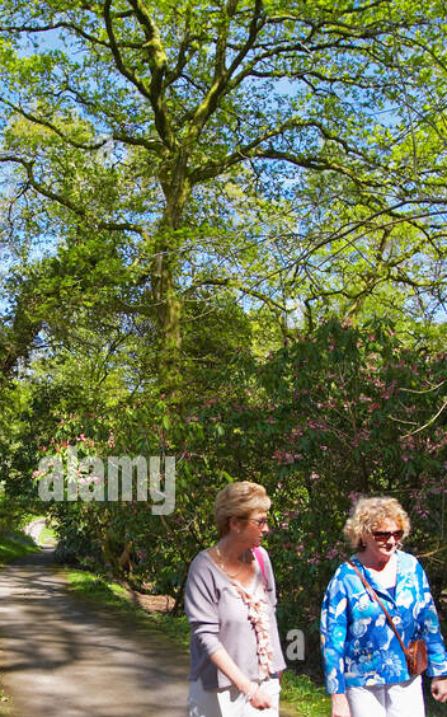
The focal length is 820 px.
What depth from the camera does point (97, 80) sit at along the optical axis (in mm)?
20385

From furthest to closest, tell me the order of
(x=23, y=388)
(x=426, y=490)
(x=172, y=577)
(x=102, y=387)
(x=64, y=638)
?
(x=23, y=388), (x=102, y=387), (x=172, y=577), (x=64, y=638), (x=426, y=490)

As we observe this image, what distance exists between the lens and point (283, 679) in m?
8.24

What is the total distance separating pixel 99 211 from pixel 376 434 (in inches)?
492

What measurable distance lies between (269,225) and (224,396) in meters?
2.85

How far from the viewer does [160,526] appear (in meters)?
13.5

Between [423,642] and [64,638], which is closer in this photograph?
[423,642]

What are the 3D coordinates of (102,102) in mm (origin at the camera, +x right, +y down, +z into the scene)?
(-2877, -5668, 20277)

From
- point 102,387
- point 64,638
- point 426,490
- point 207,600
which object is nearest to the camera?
point 207,600

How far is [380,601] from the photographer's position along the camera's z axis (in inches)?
170

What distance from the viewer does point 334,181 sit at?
16123mm

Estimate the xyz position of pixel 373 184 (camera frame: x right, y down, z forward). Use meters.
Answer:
(1.03, -1.17, 6.50)

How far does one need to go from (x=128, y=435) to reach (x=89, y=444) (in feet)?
4.05

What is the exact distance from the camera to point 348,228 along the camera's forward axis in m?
6.23

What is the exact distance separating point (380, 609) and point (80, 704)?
4.31m

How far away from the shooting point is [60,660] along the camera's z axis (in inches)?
372

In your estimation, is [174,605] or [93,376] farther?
[93,376]

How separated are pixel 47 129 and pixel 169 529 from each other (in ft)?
41.6

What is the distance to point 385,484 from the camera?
9043mm

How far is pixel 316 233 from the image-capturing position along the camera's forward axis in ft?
22.1

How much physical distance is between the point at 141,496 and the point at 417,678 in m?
9.85

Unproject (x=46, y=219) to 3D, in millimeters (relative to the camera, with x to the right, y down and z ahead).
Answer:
(-4520, -3398, 21516)

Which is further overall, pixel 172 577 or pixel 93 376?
pixel 93 376
